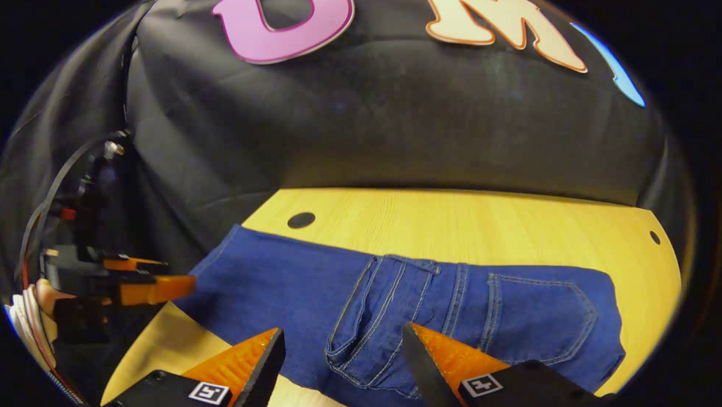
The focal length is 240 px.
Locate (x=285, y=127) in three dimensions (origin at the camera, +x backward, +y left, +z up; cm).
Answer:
(-48.9, 16.7, 19.9)

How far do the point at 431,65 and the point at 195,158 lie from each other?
0.678 meters

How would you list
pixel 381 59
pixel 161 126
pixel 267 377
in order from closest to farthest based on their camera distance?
pixel 267 377
pixel 381 59
pixel 161 126

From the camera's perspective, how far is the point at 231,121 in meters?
0.488

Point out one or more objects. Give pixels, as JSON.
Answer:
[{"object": "back pocket", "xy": [542, 310]}, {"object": "yellow counter", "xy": [458, 218]}, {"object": "waistband", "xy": [378, 314]}]

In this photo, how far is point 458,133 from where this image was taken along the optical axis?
420mm

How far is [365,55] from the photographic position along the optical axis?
1.170 ft

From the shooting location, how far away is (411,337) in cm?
12.0

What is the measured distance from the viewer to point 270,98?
0.443 m

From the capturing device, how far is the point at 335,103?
43.5 centimetres

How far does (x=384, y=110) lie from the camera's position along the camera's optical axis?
16.81 inches

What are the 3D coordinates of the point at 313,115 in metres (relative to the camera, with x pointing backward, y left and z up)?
(-0.459, 0.097, 0.215)

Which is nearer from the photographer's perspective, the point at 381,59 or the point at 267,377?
the point at 267,377

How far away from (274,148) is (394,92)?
1.027ft

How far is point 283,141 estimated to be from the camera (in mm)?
513

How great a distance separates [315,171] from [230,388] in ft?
1.752

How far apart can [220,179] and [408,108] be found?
0.566 meters

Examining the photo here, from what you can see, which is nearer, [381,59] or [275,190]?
[381,59]
